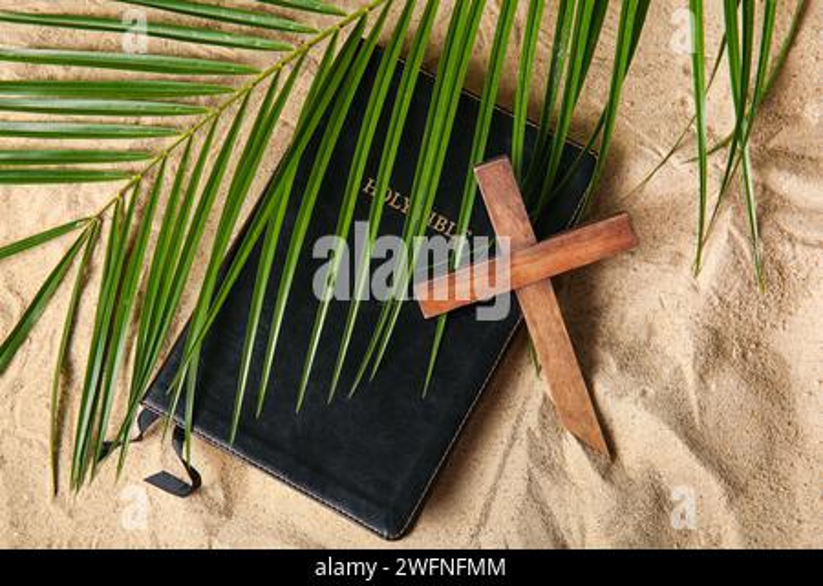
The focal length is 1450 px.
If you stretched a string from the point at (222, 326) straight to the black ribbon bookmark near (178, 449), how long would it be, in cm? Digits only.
7

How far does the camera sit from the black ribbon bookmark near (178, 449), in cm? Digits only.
79

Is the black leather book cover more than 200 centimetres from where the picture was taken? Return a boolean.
false

